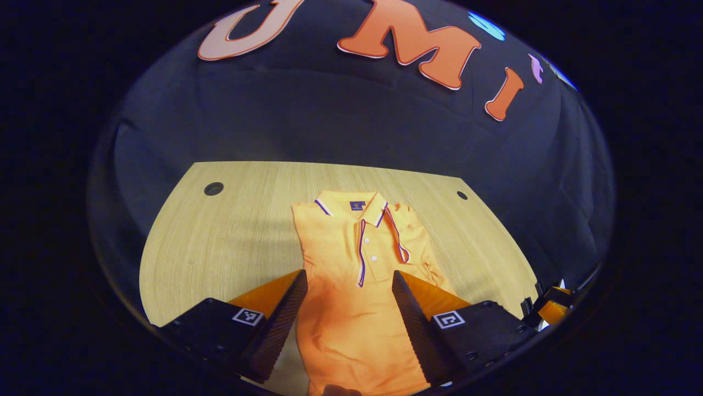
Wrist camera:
From the camera's viewpoint, the farther of the point at [307, 151] and the orange polo shirt near [356, 286] is the point at [307, 151].
From the lens, the pale wood-grain table near [219, 242] is about 25.7 centimetres away.
Ranking the point at [459, 110] and the point at [349, 326] by depth, the farther comes out as the point at [459, 110].
